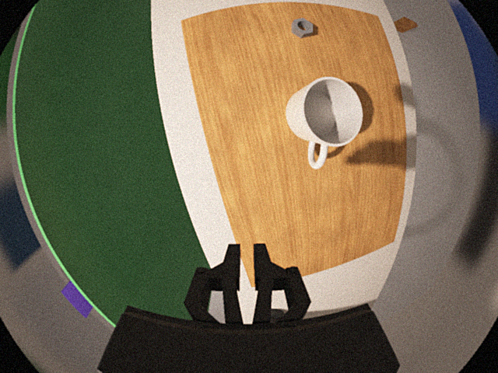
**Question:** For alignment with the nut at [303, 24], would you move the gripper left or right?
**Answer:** That's right.

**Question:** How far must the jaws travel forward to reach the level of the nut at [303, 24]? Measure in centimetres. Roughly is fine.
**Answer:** Around 17 centimetres to go.

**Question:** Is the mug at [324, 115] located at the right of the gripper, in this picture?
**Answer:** Yes

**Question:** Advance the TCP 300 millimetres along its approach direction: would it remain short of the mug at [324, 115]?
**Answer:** No

